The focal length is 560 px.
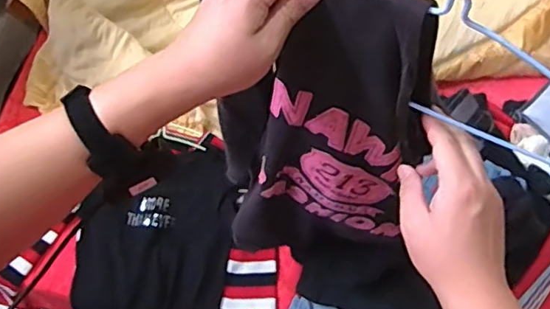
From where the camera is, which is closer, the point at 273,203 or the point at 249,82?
the point at 249,82

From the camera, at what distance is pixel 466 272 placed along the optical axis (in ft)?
1.447

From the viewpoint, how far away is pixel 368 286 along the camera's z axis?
1.008 m

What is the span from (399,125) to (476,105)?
706 mm

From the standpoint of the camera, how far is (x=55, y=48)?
1284 millimetres

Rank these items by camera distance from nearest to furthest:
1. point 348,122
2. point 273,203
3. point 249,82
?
point 249,82 → point 348,122 → point 273,203

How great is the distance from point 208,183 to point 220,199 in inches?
1.80

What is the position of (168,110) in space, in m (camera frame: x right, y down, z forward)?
(-0.083, -0.034, 0.434)

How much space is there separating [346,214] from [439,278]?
303mm

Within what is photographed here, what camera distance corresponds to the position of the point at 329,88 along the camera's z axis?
52.9cm

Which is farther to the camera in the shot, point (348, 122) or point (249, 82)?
point (348, 122)

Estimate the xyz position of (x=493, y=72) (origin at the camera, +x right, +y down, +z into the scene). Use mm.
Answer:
(501, -186, 1306)

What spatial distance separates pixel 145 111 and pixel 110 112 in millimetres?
26

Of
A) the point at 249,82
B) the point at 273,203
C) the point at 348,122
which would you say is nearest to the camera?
the point at 249,82

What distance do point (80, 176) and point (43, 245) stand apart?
816mm

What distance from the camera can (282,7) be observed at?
433mm

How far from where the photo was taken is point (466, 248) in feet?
1.456

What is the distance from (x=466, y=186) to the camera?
1.475 ft

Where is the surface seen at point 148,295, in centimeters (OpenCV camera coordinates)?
(-25.5, 28.3, 109.3)

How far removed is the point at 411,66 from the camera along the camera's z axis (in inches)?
16.97

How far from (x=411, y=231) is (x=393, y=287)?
0.559 meters

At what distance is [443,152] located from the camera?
472mm
